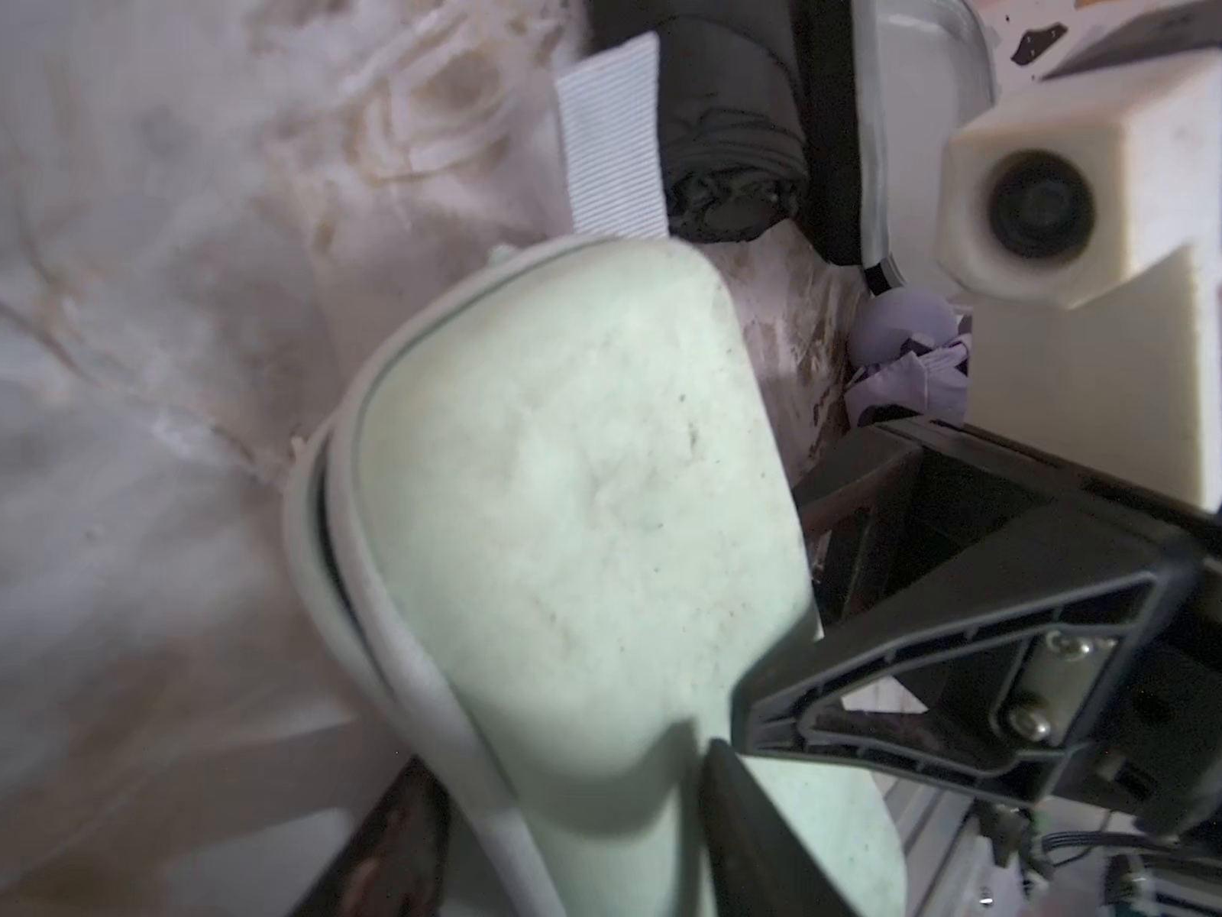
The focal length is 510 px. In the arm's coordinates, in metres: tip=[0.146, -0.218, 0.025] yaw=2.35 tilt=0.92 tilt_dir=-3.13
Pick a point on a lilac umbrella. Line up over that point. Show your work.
Lilac umbrella: pixel (903, 358)
Spot straight below the gripper: (573, 767)
Error right in the image ≈ 0.156 m
Error up in the image ≈ 0.106 m
Image right, in the arm's axes = (cos(yaw), sin(yaw)) = (cos(2.35), sin(2.35)) = (-0.703, 0.711)
Image up, in the arm's axes = (-sin(yaw), cos(yaw)) = (-0.711, -0.703)
Move = error right × image right + error up × image up = 0.156 × (-0.703, 0.711) + 0.106 × (-0.711, -0.703) = (-0.185, 0.036) m
New position = tip + move = (0.146, -0.218) + (-0.185, 0.036) = (-0.039, -0.182) m
Length of the move = √((-0.185)² + 0.036²) = 0.188 m
Lined up before moving (within 0.02 m)? 0.188 ≥ 0.02, so no
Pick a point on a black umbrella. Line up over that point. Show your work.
Black umbrella: pixel (729, 119)
Spot straight below the gripper: (573, 767)
Error right in the image ≈ 0.037 m
Error up in the image ≈ 0.135 m
Image right, in the arm's axes = (cos(yaw), sin(yaw)) = (cos(2.35), sin(2.35)) = (-0.703, 0.711)
Image up, in the arm's axes = (-sin(yaw), cos(yaw)) = (-0.711, -0.703)
Move = error right × image right + error up × image up = 0.037 × (-0.703, 0.711) + 0.135 × (-0.711, -0.703) = (-0.122, -0.069) m
New position = tip + move = (0.146, -0.218) + (-0.122, -0.069) = (0.024, -0.287) m
Length of the move = √((-0.122)² + (-0.069)²) = 0.140 m
Lined up before moving (within 0.02 m)? 0.140 ≥ 0.02, so no
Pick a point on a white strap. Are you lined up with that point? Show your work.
White strap: pixel (611, 144)
Spot straight below the gripper: (573, 767)
Error right in the image ≈ 0.013 m
Error up in the image ≈ 0.125 m
Image right, in the arm's axes = (cos(yaw), sin(yaw)) = (cos(2.35), sin(2.35)) = (-0.703, 0.711)
Image up, in the arm's axes = (-sin(yaw), cos(yaw)) = (-0.711, -0.703)
Move = error right × image right + error up × image up = 0.013 × (-0.703, 0.711) + 0.125 × (-0.711, -0.703) = (-0.098, -0.079) m
New position = tip + move = (0.146, -0.218) + (-0.098, -0.079) = (0.048, -0.297) m
Length of the move = √((-0.098)² + (-0.079)²) = 0.126 m
Lined up (within 0.02 m)? 0.126 ≥ 0.02, so no
